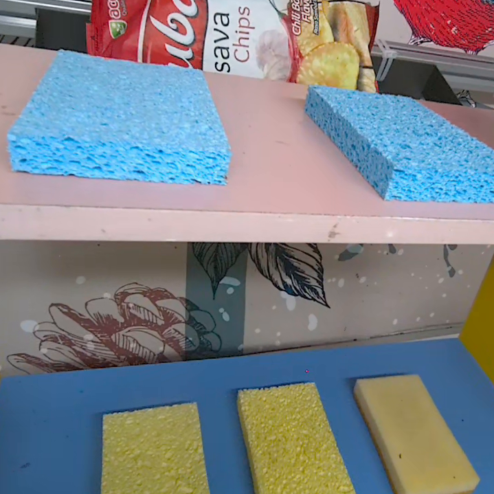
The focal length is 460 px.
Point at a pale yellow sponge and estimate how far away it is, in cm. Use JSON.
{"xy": [298, 470], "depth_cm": 37.3}
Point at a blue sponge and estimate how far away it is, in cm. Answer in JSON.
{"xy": [115, 119], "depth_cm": 18.5}
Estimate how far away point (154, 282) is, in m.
0.623
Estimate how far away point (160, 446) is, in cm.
36.9
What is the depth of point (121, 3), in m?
0.373
